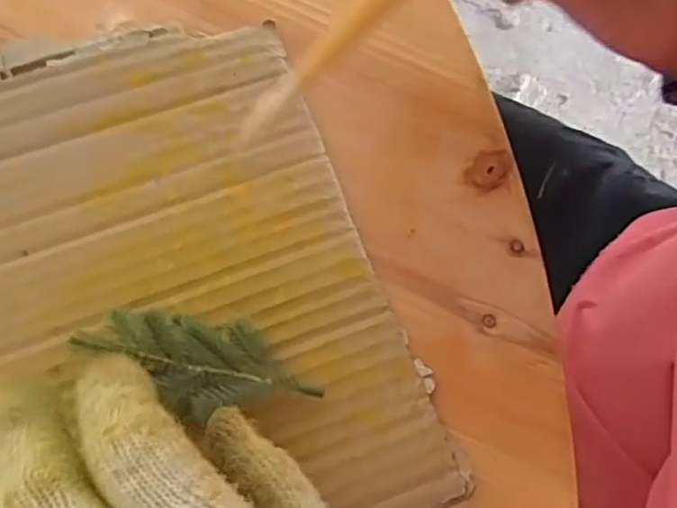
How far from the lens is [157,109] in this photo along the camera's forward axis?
28.7 cm

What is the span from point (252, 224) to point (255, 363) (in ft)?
0.199

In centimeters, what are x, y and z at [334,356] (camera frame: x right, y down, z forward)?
(-0.2, 4.1, 25.8)

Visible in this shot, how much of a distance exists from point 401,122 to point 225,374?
13.8cm

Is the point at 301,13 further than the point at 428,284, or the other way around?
the point at 301,13

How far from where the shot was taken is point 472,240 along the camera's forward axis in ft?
0.920

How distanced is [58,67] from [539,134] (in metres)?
0.415

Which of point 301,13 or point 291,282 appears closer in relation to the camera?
point 291,282

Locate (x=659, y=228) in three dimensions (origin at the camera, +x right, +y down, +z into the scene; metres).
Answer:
(0.224, -0.018, 0.448)

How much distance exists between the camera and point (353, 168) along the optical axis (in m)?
0.286

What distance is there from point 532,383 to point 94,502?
0.175m

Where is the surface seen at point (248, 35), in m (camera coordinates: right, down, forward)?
(-0.042, -0.102, 0.300)

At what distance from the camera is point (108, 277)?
0.873 feet

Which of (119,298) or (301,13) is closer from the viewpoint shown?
(119,298)

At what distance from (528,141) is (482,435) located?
364mm

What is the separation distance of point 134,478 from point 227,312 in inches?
4.21

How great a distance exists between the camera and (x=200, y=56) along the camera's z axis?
29.6cm

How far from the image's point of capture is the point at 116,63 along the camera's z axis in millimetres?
289

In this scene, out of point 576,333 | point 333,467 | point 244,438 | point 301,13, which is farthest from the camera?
point 576,333

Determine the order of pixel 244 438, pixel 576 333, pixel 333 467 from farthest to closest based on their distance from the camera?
1. pixel 576 333
2. pixel 333 467
3. pixel 244 438

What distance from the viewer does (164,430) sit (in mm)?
172

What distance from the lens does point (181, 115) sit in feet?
0.944

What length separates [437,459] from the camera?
248 millimetres
